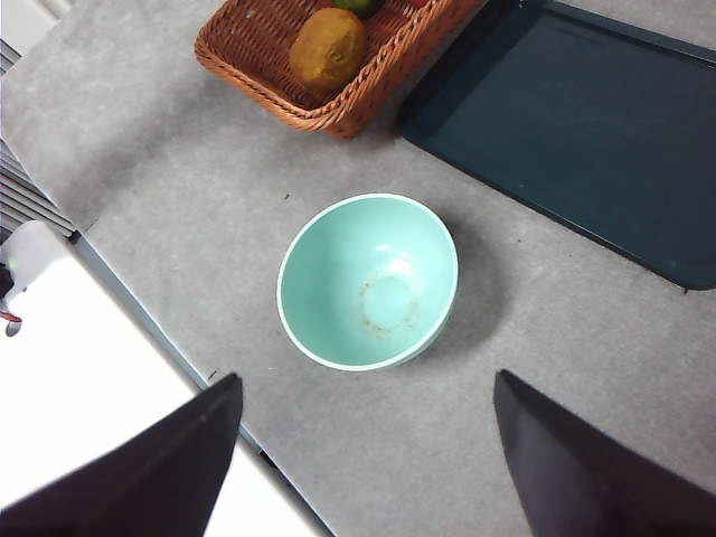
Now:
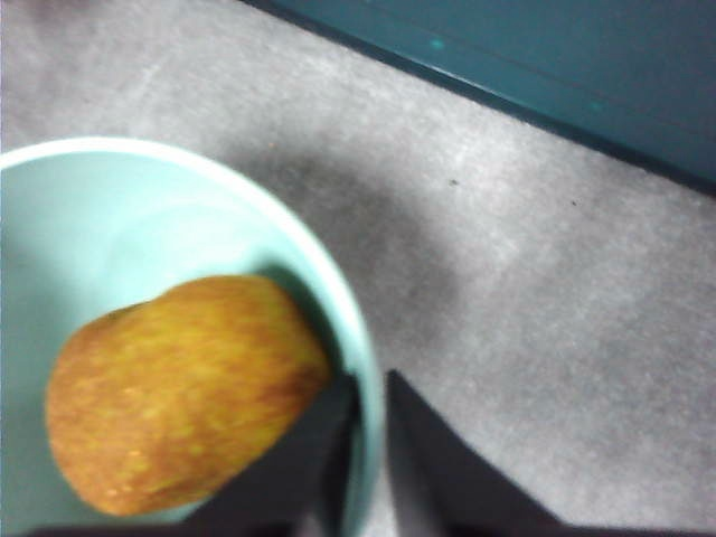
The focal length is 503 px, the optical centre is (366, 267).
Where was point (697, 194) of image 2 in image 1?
[625, 259]
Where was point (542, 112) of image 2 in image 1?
[561, 217]
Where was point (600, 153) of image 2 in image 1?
[585, 238]
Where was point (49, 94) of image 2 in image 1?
[350, 183]
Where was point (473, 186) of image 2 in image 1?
[527, 243]
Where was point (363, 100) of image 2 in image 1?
[485, 203]
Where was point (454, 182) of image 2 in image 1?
[519, 240]
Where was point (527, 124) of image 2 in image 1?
[556, 222]
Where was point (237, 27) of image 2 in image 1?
[437, 169]
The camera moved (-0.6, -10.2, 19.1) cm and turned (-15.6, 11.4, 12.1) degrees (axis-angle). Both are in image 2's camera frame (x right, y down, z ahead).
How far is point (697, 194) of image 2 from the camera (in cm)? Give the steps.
Match in image 1: (625, 259)
Lens distortion: small
With the camera's turn undone = (625, 259) rotated by (15.6, -11.4, -12.1) degrees = (498, 81)
Parallax in x = 498 − 697 = -199 px
Pixels from centre = 498 − 366 = 132 px
Depth = (focal length × move right − pixels from centre × move ahead) ÷ parallax = (503 × (-0.6) − 132 × 19.1) ÷ (-199) = (-301.8 − 2521.2) ÷ (-199) = -2823 ÷ (-199) = 14.2 cm
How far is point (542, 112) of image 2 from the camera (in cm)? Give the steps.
Match in image 1: (561, 217)
Lens distortion: small
With the camera's turn undone = (561, 217) rotated by (15.6, -11.4, -12.1) degrees = (434, 47)
Parallax in x = 434 − 542 = -108 px
Pixels from centre = 434 − 366 = 68 px
Depth = (focal length × move right − pixels from centre × move ahead) ÷ parallax = (503 × (-0.6) − 68 × 19.1) ÷ (-108) = (-301.8 − 1298.8) ÷ (-108) = -1600.6 ÷ (-108) = 14.8 cm
